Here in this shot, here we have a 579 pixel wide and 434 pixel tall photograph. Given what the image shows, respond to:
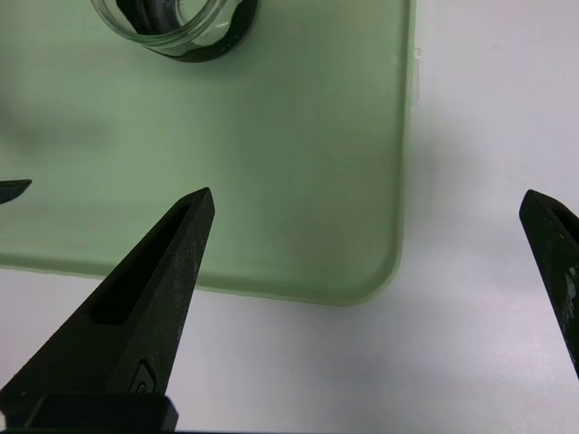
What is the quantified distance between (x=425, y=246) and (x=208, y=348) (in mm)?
154

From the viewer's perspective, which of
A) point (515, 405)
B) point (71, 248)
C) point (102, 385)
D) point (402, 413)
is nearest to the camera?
point (102, 385)

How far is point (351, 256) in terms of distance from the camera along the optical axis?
22.9 cm

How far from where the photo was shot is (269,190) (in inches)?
9.49

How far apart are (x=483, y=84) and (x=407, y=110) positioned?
0.135 feet

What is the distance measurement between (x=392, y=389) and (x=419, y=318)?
0.152ft

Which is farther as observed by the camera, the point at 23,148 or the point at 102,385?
the point at 23,148

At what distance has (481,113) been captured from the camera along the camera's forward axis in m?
0.202

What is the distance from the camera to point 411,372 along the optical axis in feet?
0.736

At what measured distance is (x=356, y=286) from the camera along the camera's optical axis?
229 millimetres

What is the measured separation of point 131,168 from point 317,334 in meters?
0.159

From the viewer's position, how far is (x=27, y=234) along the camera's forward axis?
0.304 metres

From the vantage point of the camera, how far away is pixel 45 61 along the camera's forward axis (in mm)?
285

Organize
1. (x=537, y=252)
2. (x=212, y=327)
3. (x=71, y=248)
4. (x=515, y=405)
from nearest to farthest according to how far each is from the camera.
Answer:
(x=537, y=252) < (x=515, y=405) < (x=212, y=327) < (x=71, y=248)

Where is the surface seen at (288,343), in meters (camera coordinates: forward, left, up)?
(0.248, 0.000, -0.078)

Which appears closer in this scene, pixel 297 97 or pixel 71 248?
pixel 297 97

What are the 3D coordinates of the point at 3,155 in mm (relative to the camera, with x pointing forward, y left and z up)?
(304, 200, 43)

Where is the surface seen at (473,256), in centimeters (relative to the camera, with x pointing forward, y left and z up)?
(20.8, -10.0, -2.1)

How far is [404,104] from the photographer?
0.694 feet

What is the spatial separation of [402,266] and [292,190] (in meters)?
0.077

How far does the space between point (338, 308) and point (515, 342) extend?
9.9cm

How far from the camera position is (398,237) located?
0.719 feet
